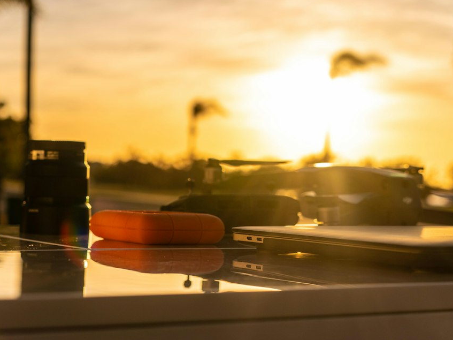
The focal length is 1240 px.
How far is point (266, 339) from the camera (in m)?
0.973
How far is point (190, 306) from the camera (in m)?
0.967
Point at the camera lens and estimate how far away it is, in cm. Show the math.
Pixel: (55, 189)
Edge pixels: (55, 233), (58, 141)
Span in the image = √((58 − 55)² + (233 − 141)²) = 92 px
Actual span ≈ 9.0 cm
Depth = focal length × actual span / span in the image = 1240 × 9.0 / 92 = 121.3 cm
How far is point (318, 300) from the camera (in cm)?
97.9
